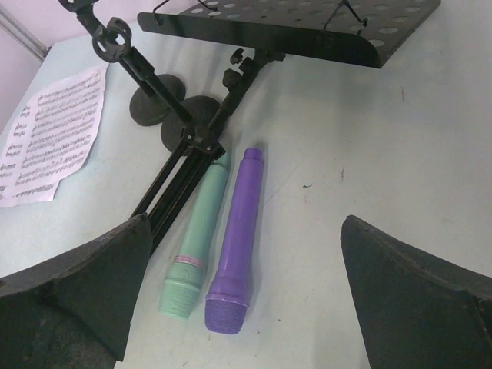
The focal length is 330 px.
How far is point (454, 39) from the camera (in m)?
0.448
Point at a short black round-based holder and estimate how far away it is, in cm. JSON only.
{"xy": [201, 105], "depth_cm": 53.6}
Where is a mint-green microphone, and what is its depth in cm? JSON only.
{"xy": [185, 276], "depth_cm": 38.4}
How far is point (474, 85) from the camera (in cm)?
40.6
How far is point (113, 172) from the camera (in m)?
0.566
